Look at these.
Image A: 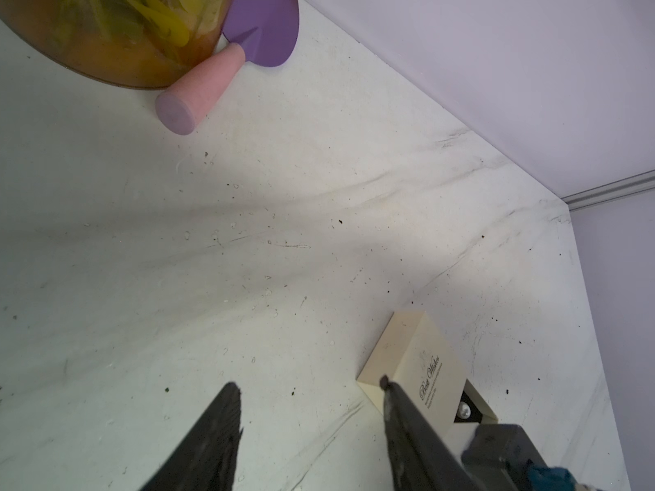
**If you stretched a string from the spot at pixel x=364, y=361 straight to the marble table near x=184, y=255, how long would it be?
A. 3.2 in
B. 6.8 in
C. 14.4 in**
B

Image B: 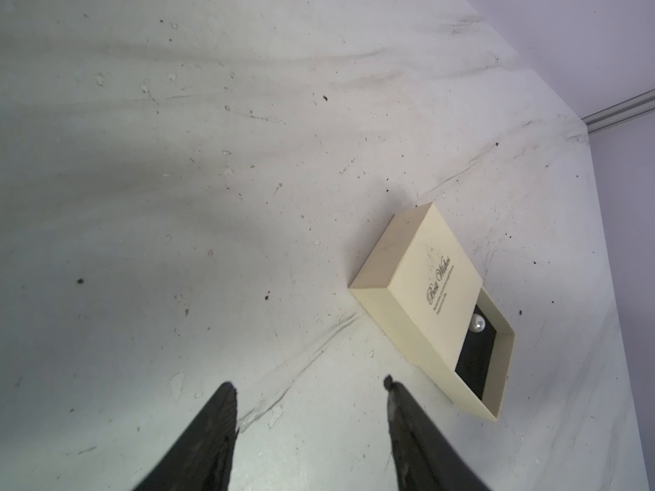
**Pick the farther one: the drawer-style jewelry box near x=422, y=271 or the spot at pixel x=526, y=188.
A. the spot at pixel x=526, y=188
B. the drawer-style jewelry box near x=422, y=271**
A

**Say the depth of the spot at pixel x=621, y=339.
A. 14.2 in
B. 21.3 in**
B

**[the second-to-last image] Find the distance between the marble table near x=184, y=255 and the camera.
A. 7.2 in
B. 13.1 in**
A

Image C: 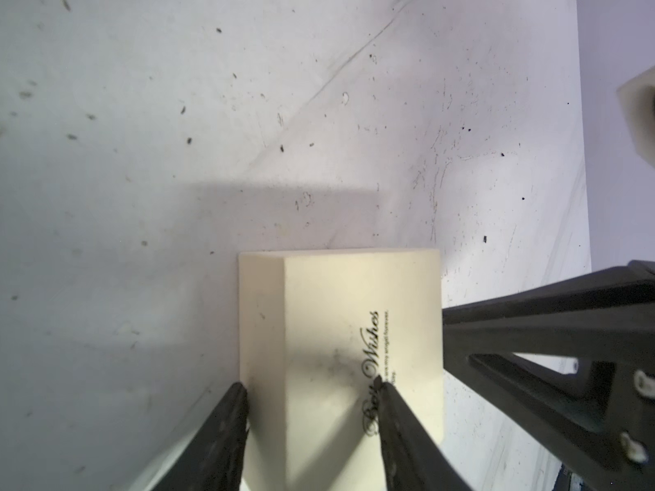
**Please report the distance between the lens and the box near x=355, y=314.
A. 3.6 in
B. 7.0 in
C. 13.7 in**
A

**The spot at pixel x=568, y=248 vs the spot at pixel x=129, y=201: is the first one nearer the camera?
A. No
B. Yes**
A

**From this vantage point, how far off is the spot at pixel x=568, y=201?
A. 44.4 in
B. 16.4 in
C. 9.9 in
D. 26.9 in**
B

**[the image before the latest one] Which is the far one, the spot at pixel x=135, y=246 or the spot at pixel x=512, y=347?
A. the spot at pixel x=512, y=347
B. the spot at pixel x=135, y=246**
A

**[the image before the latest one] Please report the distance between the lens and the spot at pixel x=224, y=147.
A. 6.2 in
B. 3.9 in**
A

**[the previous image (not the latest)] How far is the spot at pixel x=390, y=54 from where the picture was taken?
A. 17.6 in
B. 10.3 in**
B

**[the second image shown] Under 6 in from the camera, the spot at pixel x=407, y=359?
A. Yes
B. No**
B

